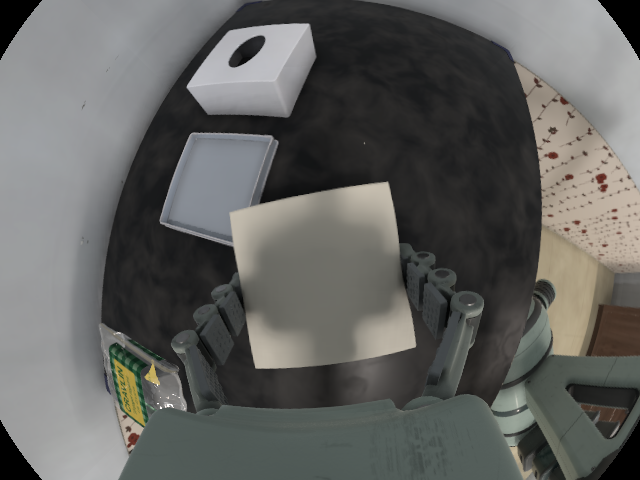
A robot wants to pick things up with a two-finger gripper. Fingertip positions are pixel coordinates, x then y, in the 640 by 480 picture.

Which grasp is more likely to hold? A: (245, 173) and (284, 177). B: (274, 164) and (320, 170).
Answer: A

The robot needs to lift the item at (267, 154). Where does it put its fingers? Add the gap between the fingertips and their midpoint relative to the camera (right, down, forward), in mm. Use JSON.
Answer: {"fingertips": [[247, 173], [285, 166]], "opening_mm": 41, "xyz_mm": [-55, -71, 213]}

